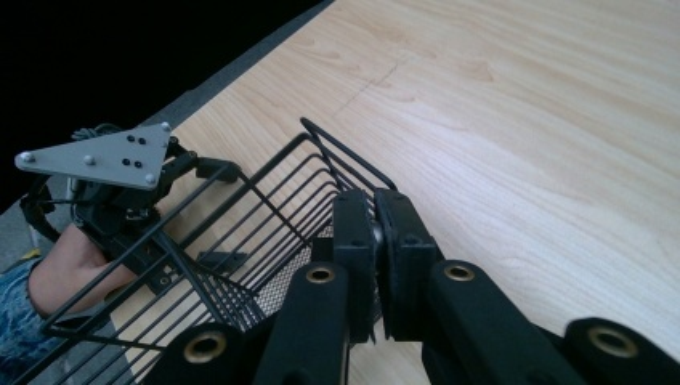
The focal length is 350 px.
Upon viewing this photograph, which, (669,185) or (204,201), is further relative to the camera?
(204,201)

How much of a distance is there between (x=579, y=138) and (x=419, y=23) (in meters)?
0.217

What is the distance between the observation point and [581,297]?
0.755ft

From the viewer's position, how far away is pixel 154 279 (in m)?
0.281

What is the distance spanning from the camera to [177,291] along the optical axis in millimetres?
315

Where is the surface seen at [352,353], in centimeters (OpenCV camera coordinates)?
(0.9, 11.6, 25.0)

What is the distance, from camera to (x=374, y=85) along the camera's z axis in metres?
0.370

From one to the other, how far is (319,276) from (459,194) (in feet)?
0.786

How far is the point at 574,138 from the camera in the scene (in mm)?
284

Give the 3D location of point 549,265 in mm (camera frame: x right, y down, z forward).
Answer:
(148, 52, 244)

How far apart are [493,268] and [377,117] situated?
0.177 meters

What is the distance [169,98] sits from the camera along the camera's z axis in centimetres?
131.4

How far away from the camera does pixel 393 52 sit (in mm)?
387

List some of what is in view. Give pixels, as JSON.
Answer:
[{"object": "basket", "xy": [241, 217]}]

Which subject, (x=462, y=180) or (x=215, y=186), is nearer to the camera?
(x=462, y=180)

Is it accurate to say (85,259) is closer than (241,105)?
Yes

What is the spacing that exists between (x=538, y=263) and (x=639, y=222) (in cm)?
7.5

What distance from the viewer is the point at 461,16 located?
0.386 metres
